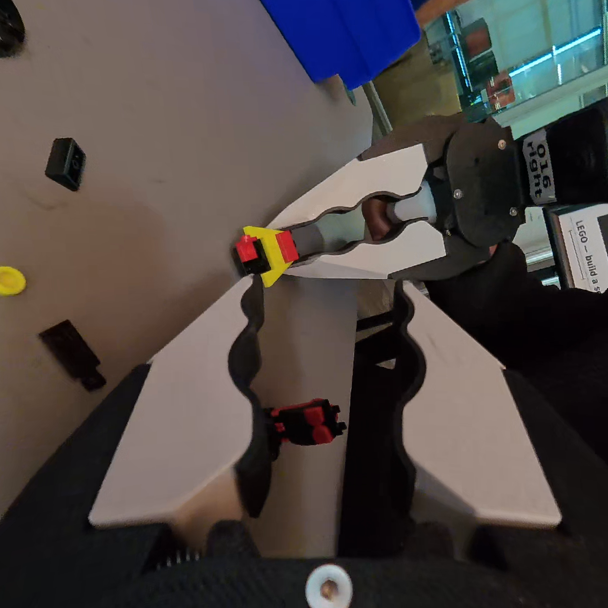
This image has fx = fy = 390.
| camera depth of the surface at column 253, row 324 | 10.9 centimeters. |
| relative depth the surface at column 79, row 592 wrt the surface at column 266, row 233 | -14.8 centimeters. |
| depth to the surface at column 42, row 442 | 11.1 centimeters. |
